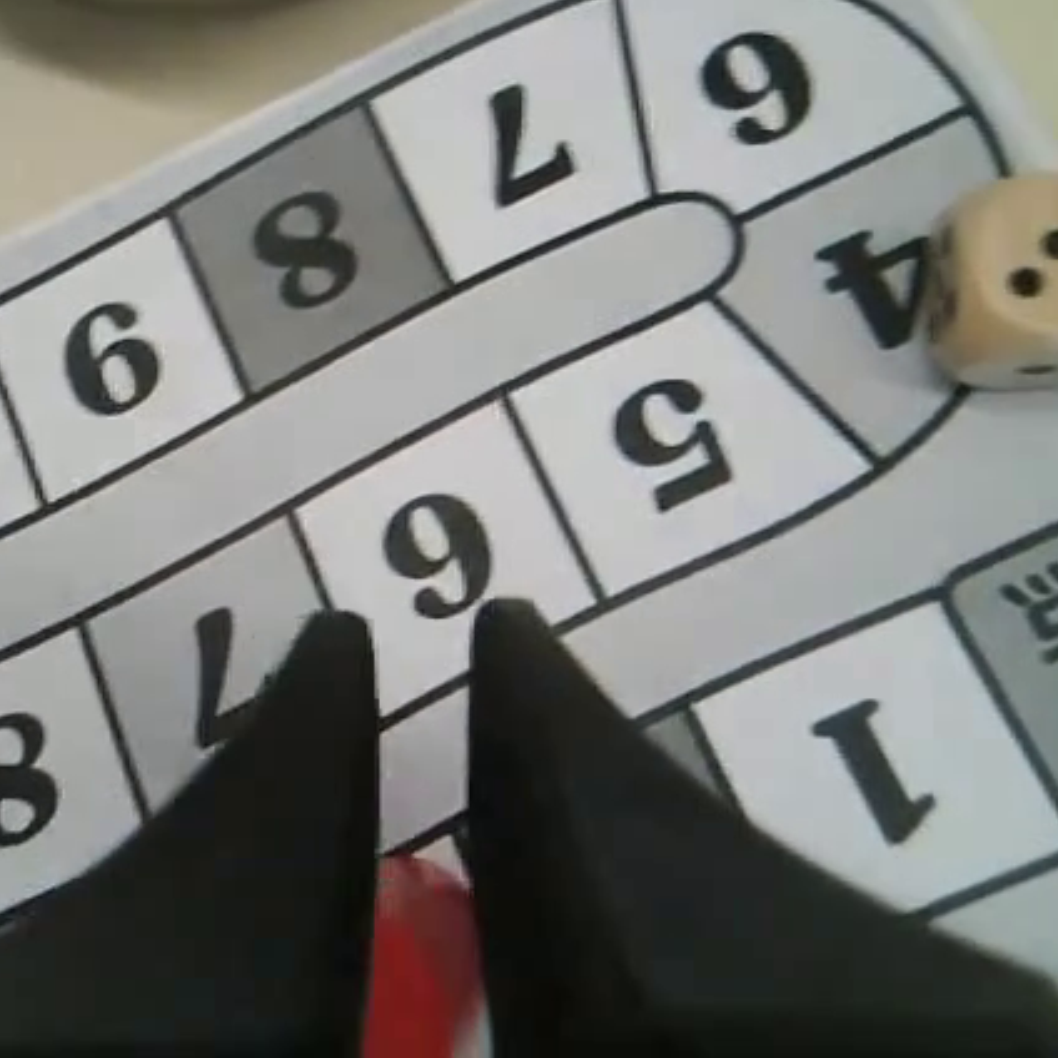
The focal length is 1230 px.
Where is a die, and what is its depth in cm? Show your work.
Location: (1041, 290)
Edges: (1041, 173), (1041, 385)
Apparent size = 385 - 173 = 212 px
True size: about 3.6 cm
Depth = focal length * true size / apparent size = 1230 * 3.6 / 212 = 20.9 cm
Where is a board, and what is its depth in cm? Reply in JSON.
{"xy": [532, 310], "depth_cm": 24.5}
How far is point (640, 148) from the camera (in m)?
0.248
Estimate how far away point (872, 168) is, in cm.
23.9
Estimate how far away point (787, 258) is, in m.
0.238
